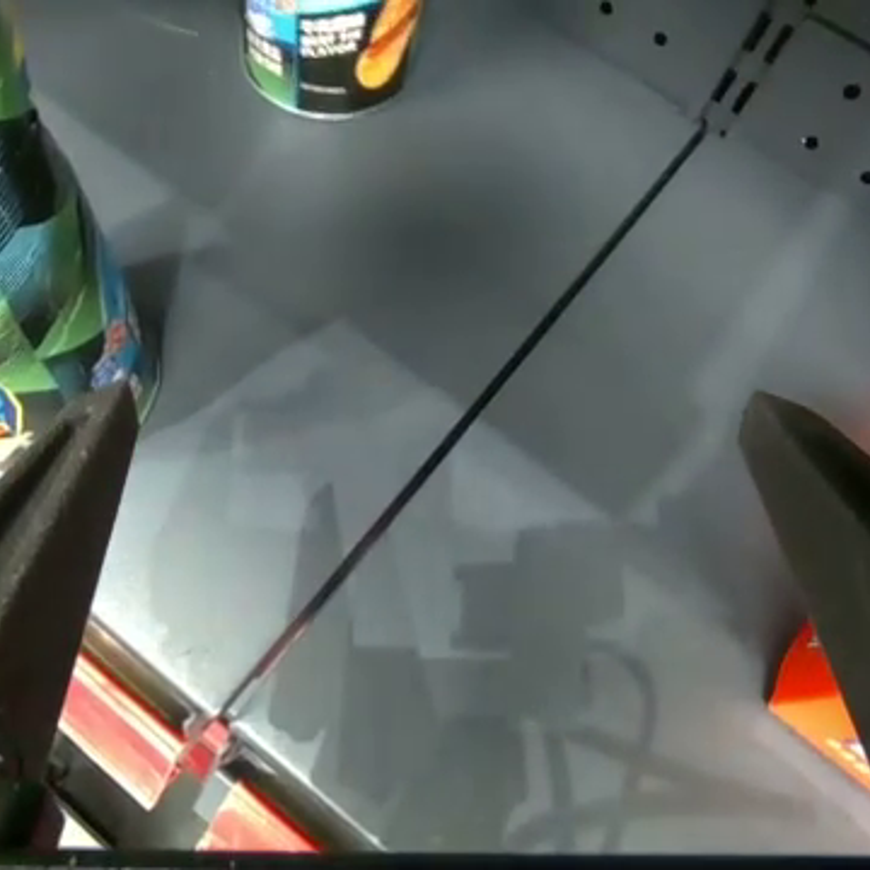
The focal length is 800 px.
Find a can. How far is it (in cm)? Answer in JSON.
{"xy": [325, 47], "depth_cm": 26.2}
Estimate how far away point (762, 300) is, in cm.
28.2
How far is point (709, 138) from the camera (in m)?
0.312
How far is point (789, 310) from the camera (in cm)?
28.1
